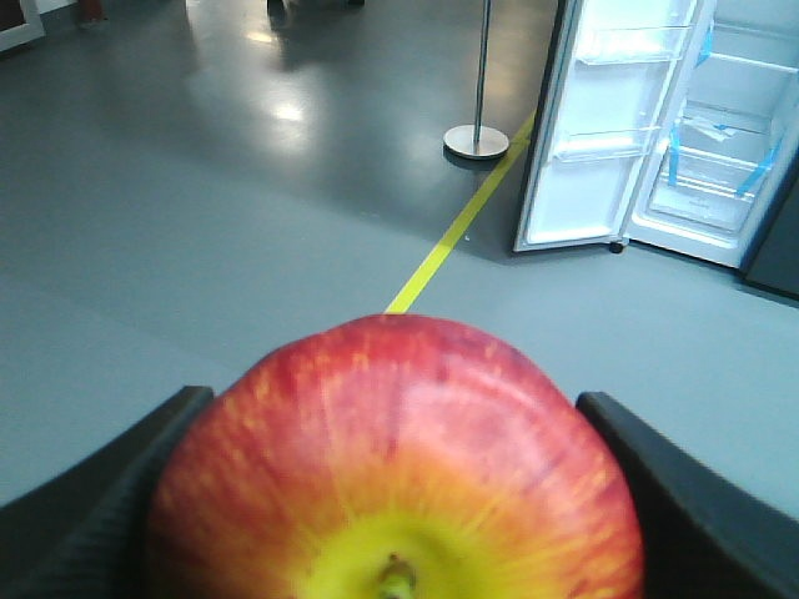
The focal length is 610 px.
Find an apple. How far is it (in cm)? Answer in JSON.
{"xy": [395, 456], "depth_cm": 8.3}
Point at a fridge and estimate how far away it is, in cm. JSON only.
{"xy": [664, 146], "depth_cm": 185.1}
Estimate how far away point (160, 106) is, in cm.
283.1
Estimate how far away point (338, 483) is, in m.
0.082
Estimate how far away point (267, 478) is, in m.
0.083
